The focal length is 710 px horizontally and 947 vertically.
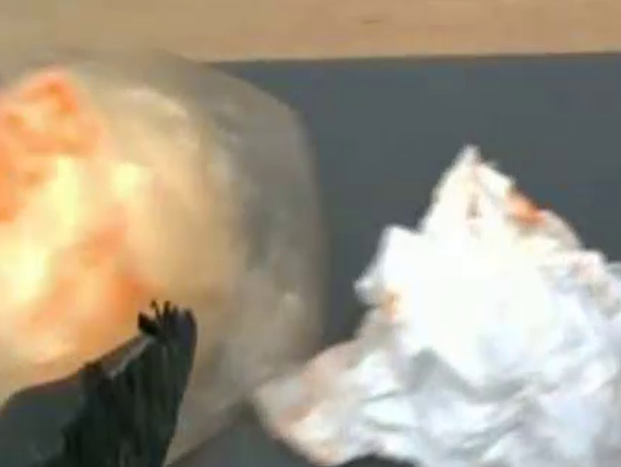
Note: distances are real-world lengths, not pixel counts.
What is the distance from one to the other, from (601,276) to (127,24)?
223 millimetres

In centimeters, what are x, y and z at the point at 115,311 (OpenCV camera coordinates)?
(-4.0, 1.3, 15.8)

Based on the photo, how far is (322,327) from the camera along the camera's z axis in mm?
185

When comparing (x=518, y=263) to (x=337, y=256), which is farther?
(x=337, y=256)

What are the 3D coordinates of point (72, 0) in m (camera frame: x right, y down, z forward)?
(-0.100, -0.074, 0.336)

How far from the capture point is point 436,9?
276 mm

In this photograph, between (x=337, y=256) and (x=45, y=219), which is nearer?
(x=45, y=219)

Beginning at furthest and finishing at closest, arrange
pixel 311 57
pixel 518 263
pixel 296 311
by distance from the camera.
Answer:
1. pixel 311 57
2. pixel 296 311
3. pixel 518 263

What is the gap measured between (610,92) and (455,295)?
0.366ft

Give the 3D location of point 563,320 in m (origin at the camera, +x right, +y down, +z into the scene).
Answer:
(0.049, 0.012, 0.132)

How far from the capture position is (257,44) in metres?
0.285

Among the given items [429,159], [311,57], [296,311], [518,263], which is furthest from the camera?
[311,57]

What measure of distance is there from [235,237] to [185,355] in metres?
0.049

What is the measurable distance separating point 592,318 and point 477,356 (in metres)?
0.024

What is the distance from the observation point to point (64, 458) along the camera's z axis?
0.090 m

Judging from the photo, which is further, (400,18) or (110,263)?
(400,18)

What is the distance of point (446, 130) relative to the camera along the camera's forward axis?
8.89 inches

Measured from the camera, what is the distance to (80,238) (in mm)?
158

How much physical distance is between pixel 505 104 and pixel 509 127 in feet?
0.034

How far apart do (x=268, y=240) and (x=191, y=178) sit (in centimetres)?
2.1

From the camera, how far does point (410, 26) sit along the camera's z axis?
10.72 inches

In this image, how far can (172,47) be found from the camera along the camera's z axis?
0.966ft

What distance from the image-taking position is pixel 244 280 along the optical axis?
0.558 feet
